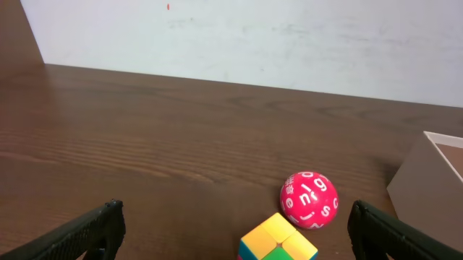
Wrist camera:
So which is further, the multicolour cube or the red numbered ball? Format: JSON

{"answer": "red numbered ball"}

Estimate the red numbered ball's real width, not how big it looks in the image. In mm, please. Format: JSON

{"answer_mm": 61}

